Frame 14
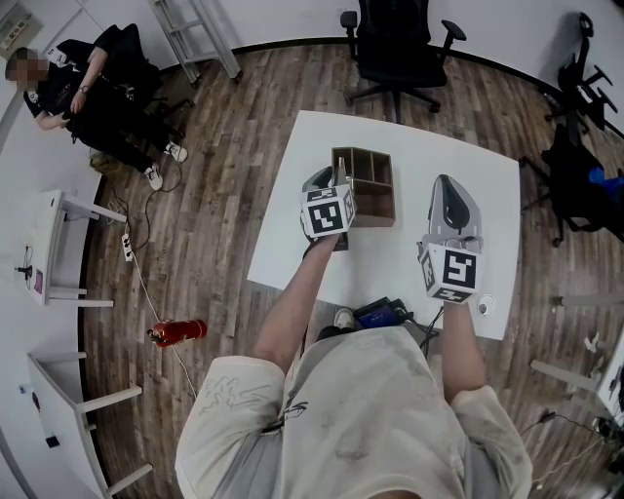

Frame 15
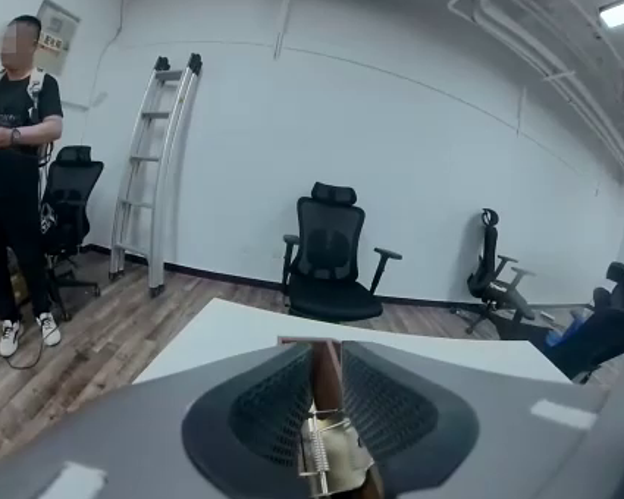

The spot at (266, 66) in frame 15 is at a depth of 5.89 m.
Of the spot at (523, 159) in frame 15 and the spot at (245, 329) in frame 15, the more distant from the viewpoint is the spot at (523, 159) in frame 15.
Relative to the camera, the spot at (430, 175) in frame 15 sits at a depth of 6.92 m.
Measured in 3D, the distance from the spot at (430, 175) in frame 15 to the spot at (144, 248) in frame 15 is 10.28 m.
